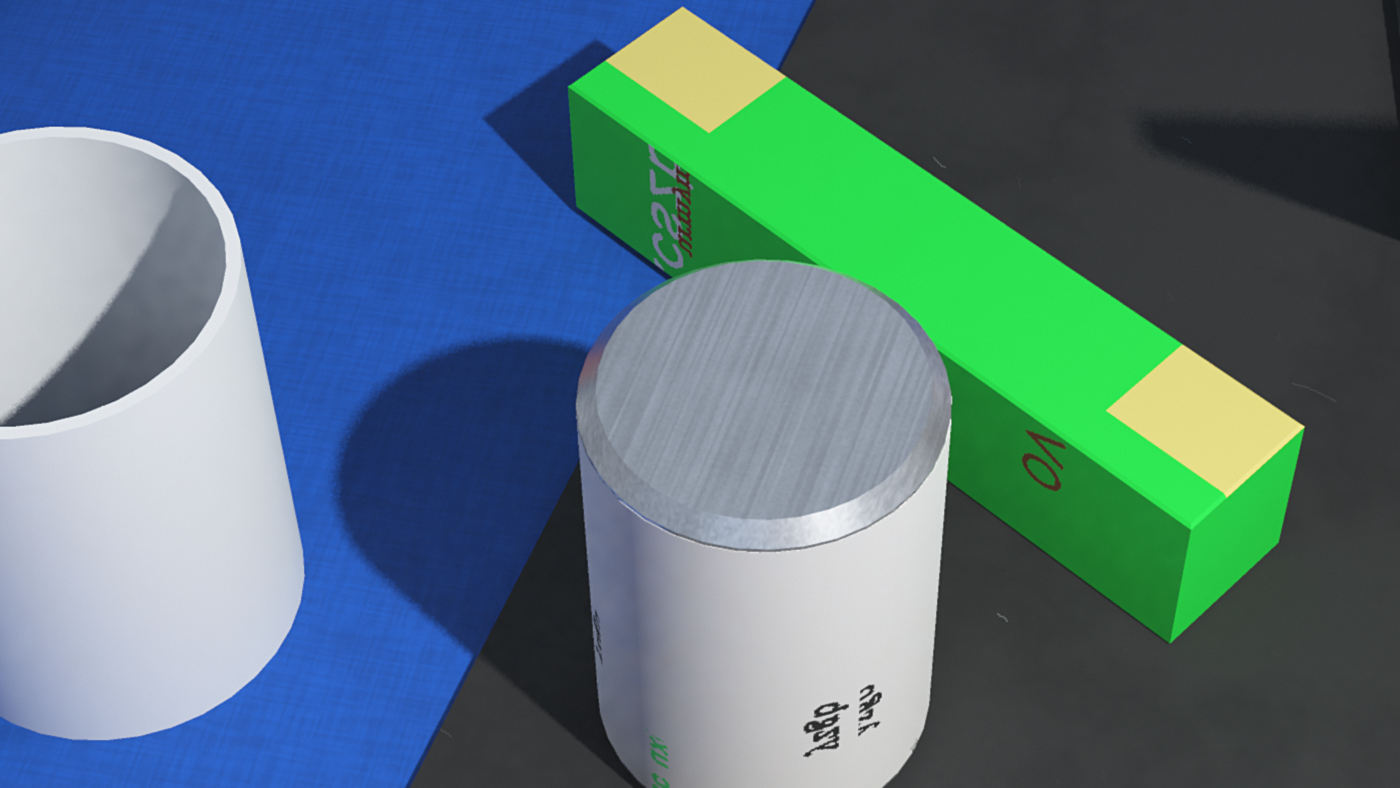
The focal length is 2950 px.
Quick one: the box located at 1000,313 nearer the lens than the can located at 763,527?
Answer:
nope
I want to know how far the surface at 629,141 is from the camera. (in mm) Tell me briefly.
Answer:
Roughly 719 mm.
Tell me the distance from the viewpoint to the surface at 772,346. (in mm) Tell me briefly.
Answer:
Somewhere near 584 mm.
